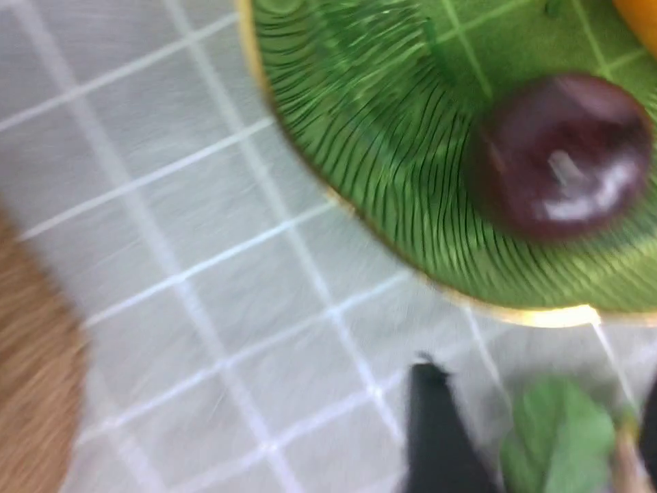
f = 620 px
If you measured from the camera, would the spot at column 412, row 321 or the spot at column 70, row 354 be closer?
the spot at column 70, row 354
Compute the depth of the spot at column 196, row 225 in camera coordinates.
24.7 cm
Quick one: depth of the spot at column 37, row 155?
23.6 cm
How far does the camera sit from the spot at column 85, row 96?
23.8 cm
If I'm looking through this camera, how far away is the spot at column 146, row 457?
24.7 cm
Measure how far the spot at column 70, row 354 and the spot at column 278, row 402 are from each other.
8.4 cm
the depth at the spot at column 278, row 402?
25.2 cm
